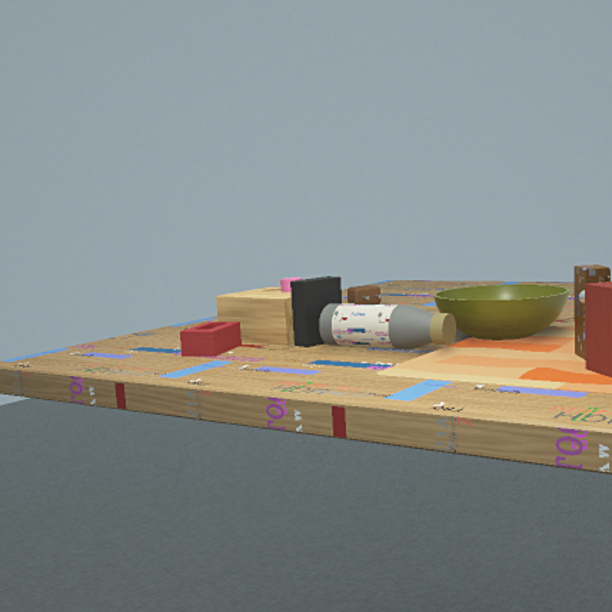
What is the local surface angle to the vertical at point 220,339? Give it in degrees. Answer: 0
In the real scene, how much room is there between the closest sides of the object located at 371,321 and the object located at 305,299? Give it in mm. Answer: 10
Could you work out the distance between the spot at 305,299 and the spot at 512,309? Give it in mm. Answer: 209
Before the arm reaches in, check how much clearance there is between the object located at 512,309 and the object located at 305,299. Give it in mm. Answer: 97
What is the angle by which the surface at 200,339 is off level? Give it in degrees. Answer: 89
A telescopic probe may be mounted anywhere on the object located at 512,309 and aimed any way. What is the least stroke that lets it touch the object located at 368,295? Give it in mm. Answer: 247
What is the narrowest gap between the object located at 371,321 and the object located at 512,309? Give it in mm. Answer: 20
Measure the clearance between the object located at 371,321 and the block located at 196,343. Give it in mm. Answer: 97
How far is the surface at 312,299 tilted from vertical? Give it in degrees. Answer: 0
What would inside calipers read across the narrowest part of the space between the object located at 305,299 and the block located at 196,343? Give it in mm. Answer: 62
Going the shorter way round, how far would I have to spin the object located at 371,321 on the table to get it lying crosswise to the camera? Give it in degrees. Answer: 36
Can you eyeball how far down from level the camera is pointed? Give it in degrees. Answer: 7
